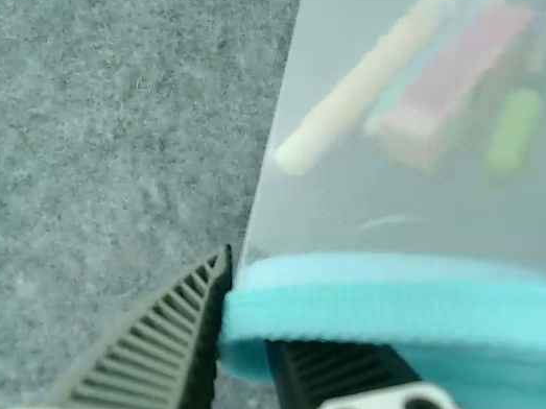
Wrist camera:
the depth at the pale yellow stick @ column 365, row 76?
=> 16.1 centimeters.
the depth at the spot at pixel column 410, row 126?
=> 15.8 centimeters.
the depth at the spot at pixel column 385, row 322?
=> 8.6 centimeters.
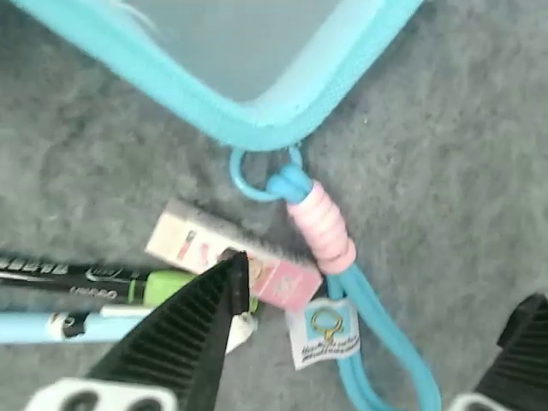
the depth at the pouch corner through pink beads @ column 321, row 223?
=> 14.1 centimeters.
the depth at the small white tag @ column 324, row 329?
=> 16.7 centimeters.
the depth at the spot at pixel column 107, row 74?
=> 12.5 centimeters.
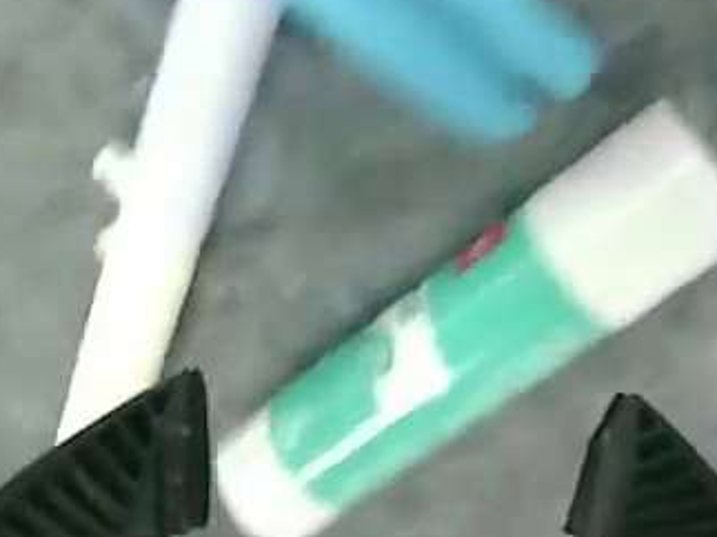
the depth at the white pen @ column 185, row 163?
=> 13.0 centimeters.
the depth at the spot at pixel column 289, row 436?
=> 15.5 centimeters.
the depth at the spot at pixel column 460, row 367?
=> 14.3 centimeters.
